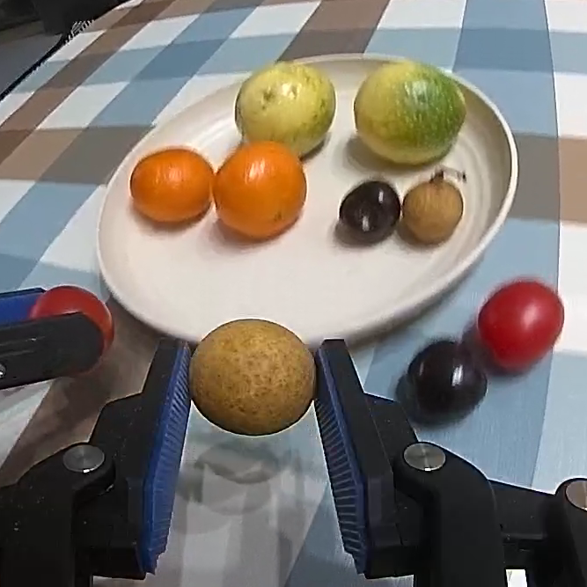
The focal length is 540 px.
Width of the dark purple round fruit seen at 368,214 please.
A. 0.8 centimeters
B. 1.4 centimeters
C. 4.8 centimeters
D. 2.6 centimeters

D

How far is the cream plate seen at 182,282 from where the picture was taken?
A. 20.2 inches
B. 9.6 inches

B

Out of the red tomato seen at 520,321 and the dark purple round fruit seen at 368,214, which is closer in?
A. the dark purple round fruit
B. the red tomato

B

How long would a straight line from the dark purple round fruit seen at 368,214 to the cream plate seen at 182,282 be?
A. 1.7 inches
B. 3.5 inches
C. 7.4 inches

B

